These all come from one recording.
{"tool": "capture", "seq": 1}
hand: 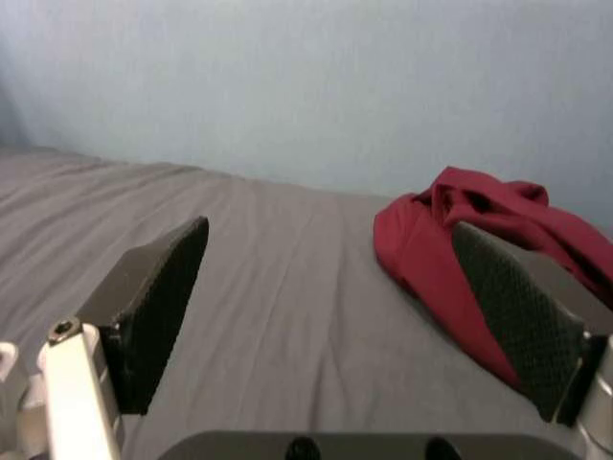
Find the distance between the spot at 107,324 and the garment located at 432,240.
About 36.9 centimeters

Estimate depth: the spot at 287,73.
About 72.8 centimeters

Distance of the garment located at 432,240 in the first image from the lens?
About 38.2 centimeters

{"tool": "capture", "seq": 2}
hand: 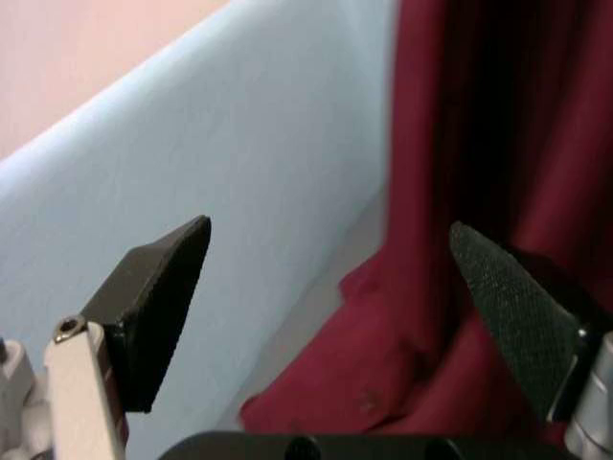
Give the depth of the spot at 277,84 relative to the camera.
About 55.0 centimeters

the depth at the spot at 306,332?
About 47.9 centimeters

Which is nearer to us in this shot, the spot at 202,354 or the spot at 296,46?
The spot at 202,354

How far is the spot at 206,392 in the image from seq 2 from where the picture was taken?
About 48.1 centimeters

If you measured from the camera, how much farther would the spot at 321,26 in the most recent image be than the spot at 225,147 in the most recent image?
About 10.5 centimeters

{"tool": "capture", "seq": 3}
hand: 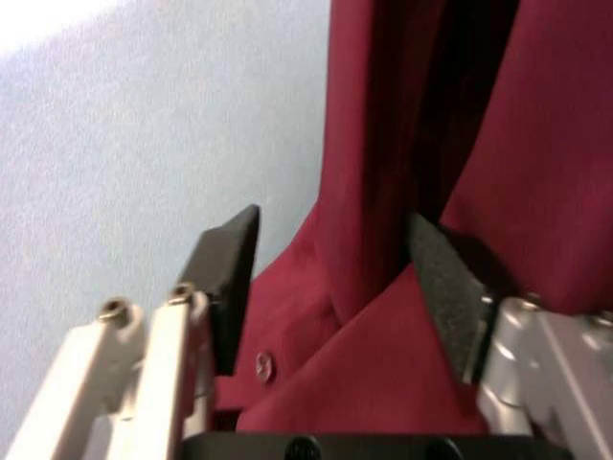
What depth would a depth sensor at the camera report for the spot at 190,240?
About 45.1 centimeters

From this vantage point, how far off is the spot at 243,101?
About 46.5 centimeters

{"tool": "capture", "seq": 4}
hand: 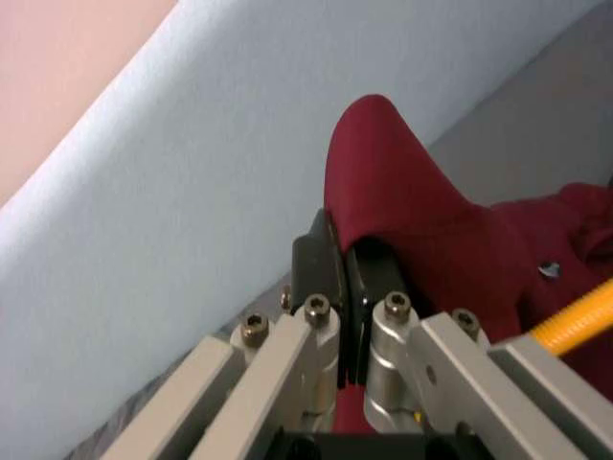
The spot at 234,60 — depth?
About 44.3 centimeters

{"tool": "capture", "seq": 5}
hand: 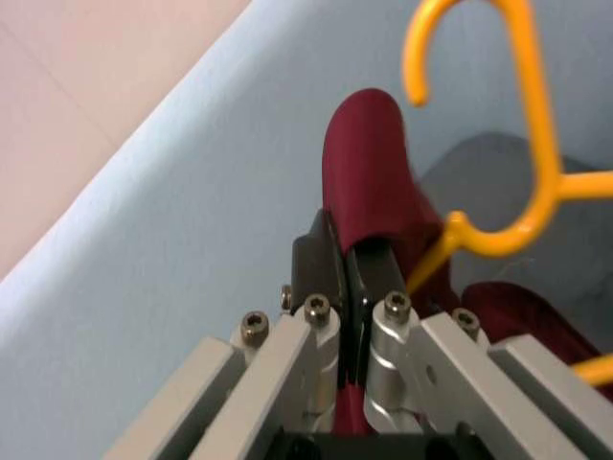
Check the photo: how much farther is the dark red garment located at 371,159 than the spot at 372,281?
About 2.8 centimeters

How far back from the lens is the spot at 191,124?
About 47.4 centimeters

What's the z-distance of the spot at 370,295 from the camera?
About 10.0 centimeters

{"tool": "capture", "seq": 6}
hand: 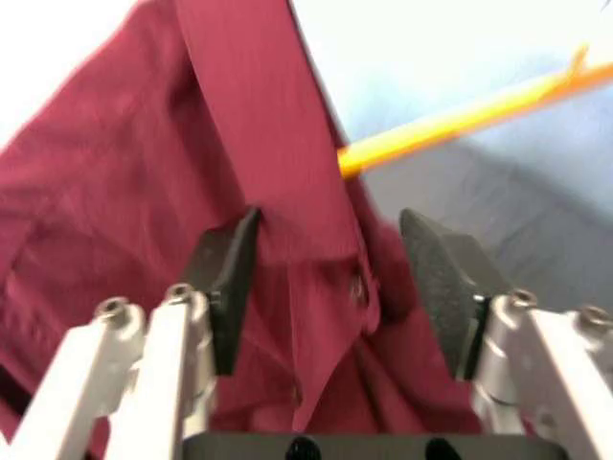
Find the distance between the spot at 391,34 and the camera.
About 64.3 centimeters

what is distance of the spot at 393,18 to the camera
About 63.0 centimeters

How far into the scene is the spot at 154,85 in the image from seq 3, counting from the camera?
About 41.3 centimeters

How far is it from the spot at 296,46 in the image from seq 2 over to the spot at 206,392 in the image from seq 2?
About 47.0 centimeters

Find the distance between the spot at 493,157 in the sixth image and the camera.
About 58.9 centimeters

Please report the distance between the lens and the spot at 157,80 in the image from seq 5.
About 55.3 centimeters

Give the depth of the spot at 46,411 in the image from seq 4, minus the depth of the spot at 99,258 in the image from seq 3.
29.0 centimeters

